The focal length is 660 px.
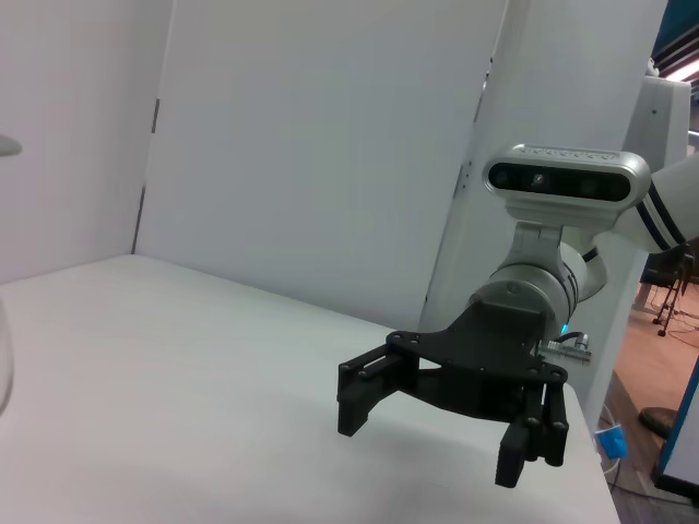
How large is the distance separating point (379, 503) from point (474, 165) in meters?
0.500

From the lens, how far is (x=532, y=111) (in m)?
0.814

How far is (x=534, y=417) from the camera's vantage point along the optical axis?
0.313 metres

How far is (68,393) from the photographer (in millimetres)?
480

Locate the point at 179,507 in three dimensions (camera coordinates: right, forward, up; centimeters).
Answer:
(-9.3, 38.2, -13.7)

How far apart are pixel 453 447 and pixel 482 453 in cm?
2.4

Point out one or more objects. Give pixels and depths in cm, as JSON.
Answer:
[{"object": "white table", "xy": [165, 405], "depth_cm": 49.5}]

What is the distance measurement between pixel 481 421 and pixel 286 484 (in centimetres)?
23.8

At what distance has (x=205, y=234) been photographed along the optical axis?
0.877 metres

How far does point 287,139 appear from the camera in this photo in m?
0.838

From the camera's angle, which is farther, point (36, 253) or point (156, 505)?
point (36, 253)

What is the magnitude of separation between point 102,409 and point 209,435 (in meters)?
0.077

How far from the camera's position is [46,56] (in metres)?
0.638

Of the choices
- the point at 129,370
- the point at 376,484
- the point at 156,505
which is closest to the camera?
the point at 156,505

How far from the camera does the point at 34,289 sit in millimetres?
674

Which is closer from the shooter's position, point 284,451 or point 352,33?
point 284,451

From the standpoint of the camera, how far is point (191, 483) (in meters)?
0.407

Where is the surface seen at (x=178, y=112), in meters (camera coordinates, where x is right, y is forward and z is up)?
(-0.210, 0.855, 0.197)
